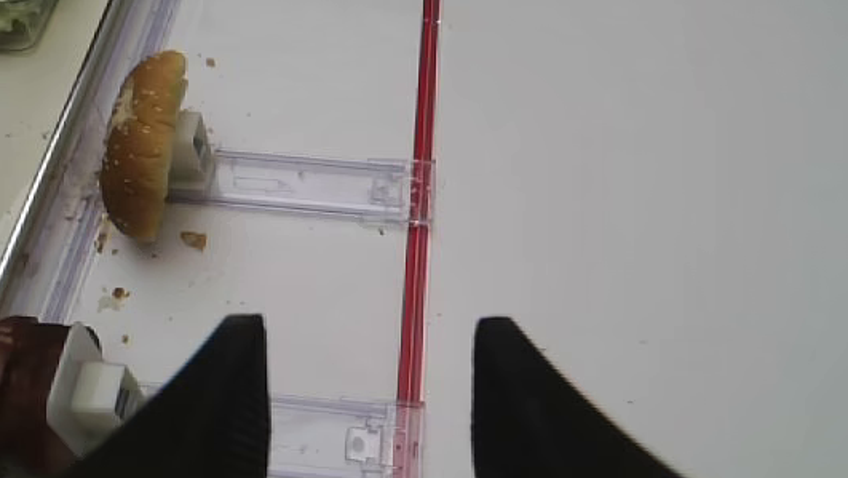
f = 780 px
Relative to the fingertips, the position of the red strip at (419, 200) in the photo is higher.
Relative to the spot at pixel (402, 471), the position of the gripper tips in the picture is higher.
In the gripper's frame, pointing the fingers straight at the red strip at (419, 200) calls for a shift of 2.7 cm to the right and 9.4 cm down.
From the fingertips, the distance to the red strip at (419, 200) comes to 28.8 cm.
